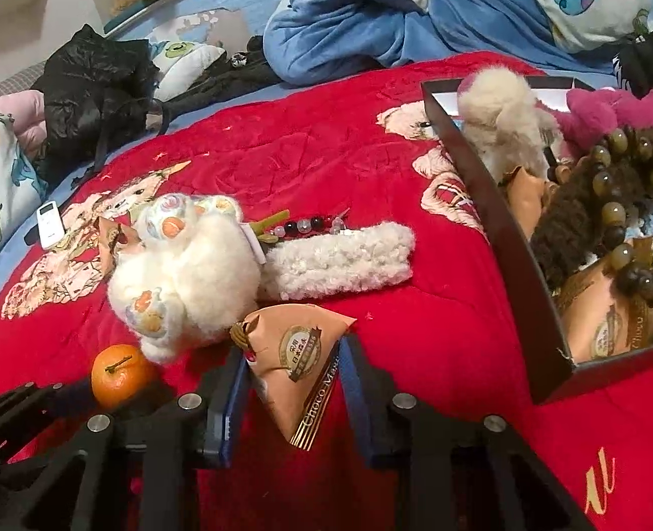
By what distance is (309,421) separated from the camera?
110mm

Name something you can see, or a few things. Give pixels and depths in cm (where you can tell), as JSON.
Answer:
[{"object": "triangular snack packet", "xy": [297, 359], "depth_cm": 10.9}, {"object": "dark box", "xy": [513, 243], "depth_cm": 12.2}, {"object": "fleecy white band", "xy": [342, 259]}]

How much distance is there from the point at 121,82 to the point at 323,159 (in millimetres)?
939

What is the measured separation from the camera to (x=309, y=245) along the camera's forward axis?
151 mm

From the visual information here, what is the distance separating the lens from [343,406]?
0.388 ft

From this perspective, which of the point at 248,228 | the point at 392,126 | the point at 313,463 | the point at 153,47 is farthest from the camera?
the point at 153,47

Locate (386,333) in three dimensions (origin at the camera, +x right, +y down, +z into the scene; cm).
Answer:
(2.8, 3.1, 13.8)

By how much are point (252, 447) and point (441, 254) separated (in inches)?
5.27

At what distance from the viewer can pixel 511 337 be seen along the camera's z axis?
0.120 meters

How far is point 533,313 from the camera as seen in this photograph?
104 mm

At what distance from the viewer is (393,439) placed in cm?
6.6

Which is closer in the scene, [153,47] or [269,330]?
[269,330]

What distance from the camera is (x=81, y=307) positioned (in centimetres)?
21.1

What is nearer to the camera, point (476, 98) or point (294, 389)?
point (294, 389)

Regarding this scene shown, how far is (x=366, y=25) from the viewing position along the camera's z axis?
0.544m

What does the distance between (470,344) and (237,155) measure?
0.343m

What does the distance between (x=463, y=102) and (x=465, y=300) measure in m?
0.125

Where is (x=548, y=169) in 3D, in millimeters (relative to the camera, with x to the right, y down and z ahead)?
(113, -47, 122)
